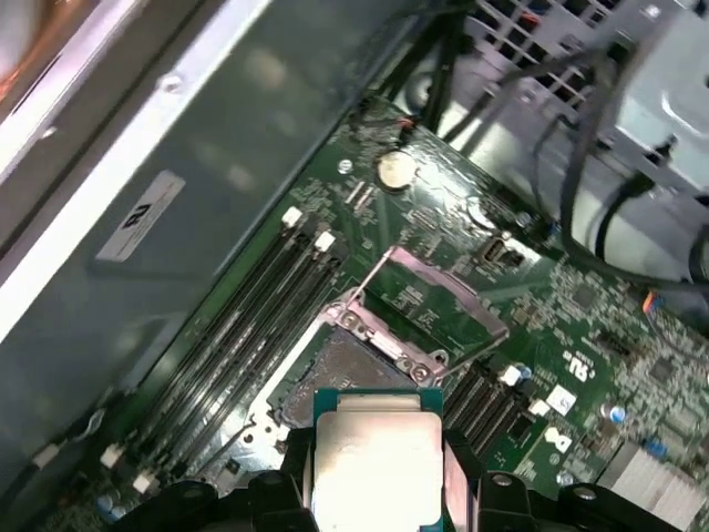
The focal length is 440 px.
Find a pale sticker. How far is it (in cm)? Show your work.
Pixel: (166, 187)
Edge pixels: (108, 261), (174, 175)
Size in the image = sqrt((174 - 108)^2 + (261 - 175)^2) = 108 px
Real size ≈ 3.1 cm
Depth = focal length * real size / size in the image = 440 * 3.1 / 108 = 12.6 cm
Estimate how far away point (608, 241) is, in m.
0.252
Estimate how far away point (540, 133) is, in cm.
25.6
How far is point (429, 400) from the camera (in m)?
0.156
